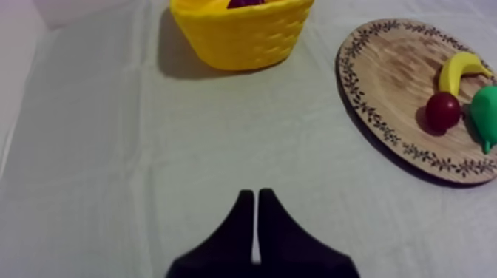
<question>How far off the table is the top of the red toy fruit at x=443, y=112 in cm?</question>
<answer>Its top is 4.8 cm up.</answer>
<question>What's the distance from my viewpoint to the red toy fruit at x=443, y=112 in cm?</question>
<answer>Its depth is about 30.1 cm.</answer>
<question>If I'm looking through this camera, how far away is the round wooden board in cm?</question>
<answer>About 38.9 cm.</answer>
